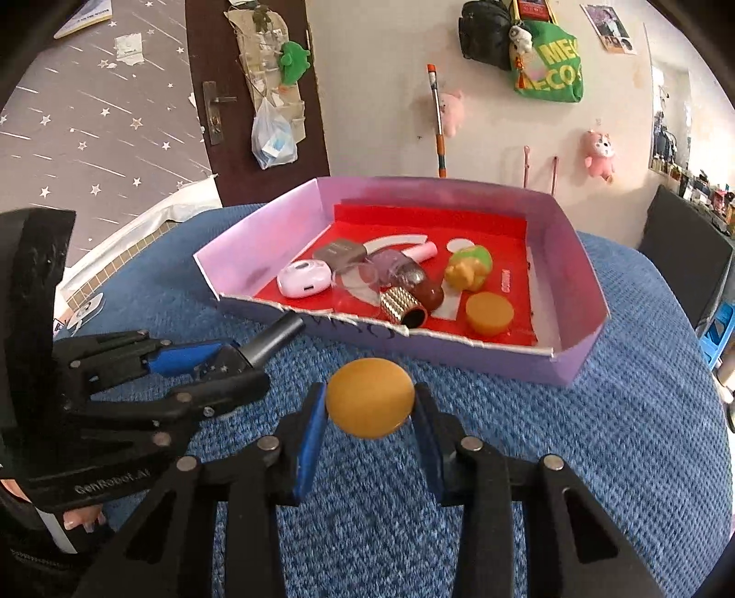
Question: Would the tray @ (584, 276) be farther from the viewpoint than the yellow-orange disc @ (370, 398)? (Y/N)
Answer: Y.

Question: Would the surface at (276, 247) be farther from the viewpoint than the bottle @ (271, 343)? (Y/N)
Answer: Y.

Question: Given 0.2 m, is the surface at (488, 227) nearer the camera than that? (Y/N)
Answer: N.

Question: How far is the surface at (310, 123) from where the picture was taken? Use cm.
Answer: Around 116.3 cm.

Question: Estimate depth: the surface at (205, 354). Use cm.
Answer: Around 14.5 cm.

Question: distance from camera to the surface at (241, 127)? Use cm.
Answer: Around 80.7 cm.

